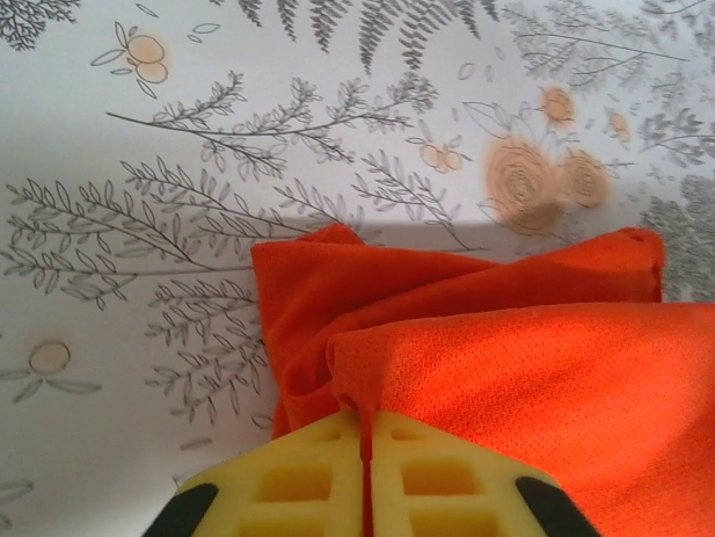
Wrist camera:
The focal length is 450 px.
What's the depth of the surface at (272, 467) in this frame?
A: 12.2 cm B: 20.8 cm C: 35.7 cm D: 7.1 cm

D

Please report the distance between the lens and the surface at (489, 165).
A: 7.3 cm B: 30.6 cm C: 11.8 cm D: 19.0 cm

D

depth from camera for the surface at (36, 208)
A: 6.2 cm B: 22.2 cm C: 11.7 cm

C

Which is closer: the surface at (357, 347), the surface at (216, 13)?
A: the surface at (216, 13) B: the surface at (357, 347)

B

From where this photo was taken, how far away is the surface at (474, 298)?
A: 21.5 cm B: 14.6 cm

B

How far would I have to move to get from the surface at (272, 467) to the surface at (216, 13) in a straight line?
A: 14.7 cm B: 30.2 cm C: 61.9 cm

A

